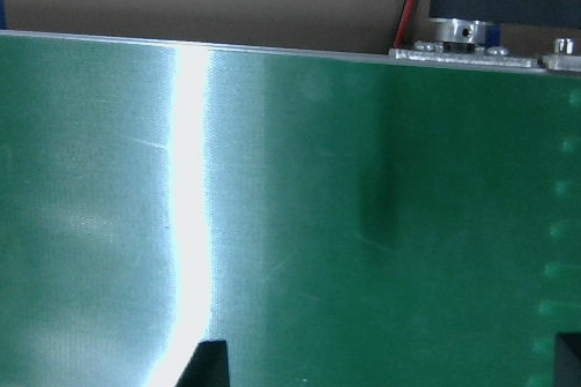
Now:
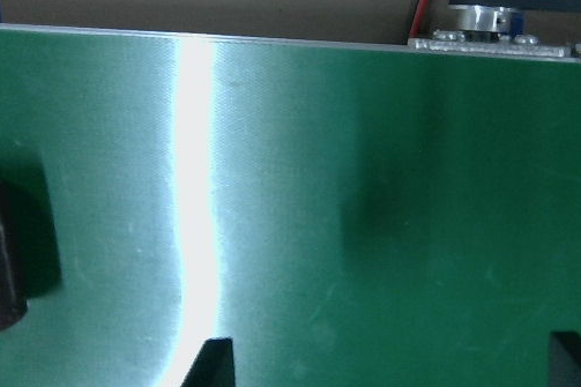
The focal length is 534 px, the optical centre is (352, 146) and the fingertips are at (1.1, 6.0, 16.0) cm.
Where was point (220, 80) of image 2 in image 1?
[214, 86]
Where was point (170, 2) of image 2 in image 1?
[168, 12]
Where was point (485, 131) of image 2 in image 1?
[460, 135]
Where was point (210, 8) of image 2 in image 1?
[207, 18]
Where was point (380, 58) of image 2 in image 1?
[363, 67]
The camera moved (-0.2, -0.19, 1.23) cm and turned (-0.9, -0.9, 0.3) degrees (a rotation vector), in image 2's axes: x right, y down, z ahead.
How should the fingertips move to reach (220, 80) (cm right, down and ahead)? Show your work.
Same point in image 1: (214, 86)
Lens distortion: small
With the camera's turn undone = (214, 86) rotated by (0.9, 0.9, -0.3) degrees = (222, 78)
Disparity in x = 222 - 220 = 2 px, too small to triangulate
Depth by eye ≈ 17.6 cm
Right of the camera = (x - centre x) · depth / focal length = (220 - 352) · 17.6 / 534 = -4.4 cm
Down from the camera = (y - centre y) · depth / focal length = (80 - 146) · 17.6 / 534 = -2.2 cm
Offset = (right, down, depth) - fingertips = (-4.4, -2.2, 17.6) - (1.1, 6.0, 16.0) = (-5.5, -8.2, 1.6) cm
Would the fingertips close on that exact spot? no
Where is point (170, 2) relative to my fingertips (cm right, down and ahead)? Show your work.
Same point in image 1: (168, 12)
Lens distortion: small
With the camera's turn undone = (168, 12) rotated by (0.9, 0.9, -0.3) degrees = (176, 5)
Disparity in x = 176 - 170 = 6 px, too small to triangulate
Depth by eye ≈ 23.9 cm
Right of the camera = (x - centre x) · depth / focal length = (170 - 352) · 23.9 / 534 = -8.1 cm
Down from the camera = (y - centre y) · depth / focal length = (2 - 146) · 23.9 / 534 = -6.4 cm
Offset = (right, down, depth) - fingertips = (-8.1, -6.4, 23.9) - (1.1, 6.0, 16.0) = (-9.2, -12.4, 7.9) cm
Would the fingertips close on that exact spot? no
